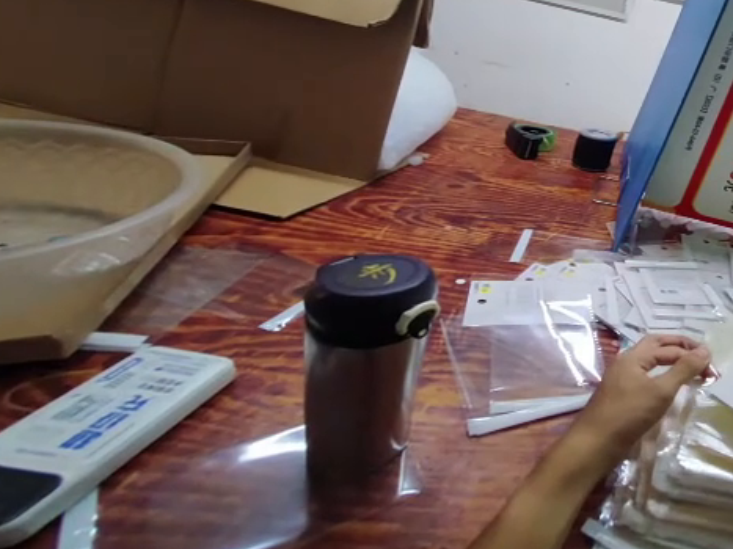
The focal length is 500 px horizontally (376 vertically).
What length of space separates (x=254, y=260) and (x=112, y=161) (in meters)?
0.202

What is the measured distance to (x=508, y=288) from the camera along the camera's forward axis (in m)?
0.623

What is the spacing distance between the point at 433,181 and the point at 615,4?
1420 mm

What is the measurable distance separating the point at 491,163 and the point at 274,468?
0.740 meters

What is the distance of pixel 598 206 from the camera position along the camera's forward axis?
0.829 metres

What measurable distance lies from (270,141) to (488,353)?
24.79 inches

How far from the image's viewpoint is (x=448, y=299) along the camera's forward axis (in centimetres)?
62.2

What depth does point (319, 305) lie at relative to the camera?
0.332 m

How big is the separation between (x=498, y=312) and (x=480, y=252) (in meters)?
0.152

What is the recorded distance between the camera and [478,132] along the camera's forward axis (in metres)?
1.185

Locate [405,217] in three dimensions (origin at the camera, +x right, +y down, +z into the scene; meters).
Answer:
(0.039, -0.103, 0.800)

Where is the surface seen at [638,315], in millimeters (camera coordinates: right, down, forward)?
(269, 78, 532)

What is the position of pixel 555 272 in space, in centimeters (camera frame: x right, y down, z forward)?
(20.7, 1.0, 64.4)

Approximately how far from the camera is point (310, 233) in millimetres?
765

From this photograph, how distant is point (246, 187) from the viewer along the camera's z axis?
88.6 cm

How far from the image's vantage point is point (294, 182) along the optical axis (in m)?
0.902

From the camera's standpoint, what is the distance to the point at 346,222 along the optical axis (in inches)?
31.21
